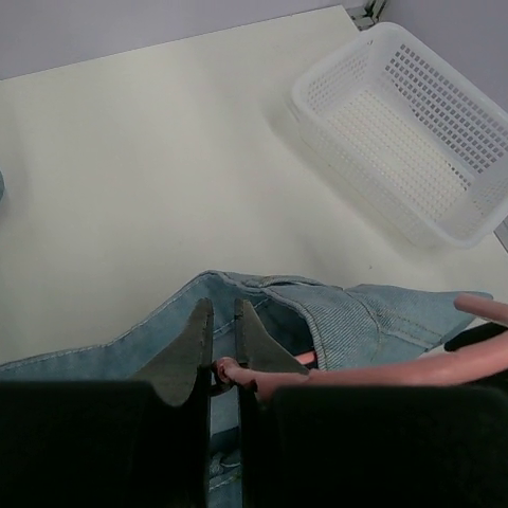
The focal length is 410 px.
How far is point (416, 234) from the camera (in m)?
0.62
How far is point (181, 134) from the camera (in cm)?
67.5
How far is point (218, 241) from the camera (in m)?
0.62
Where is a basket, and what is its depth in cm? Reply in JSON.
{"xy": [434, 153], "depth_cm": 73.0}
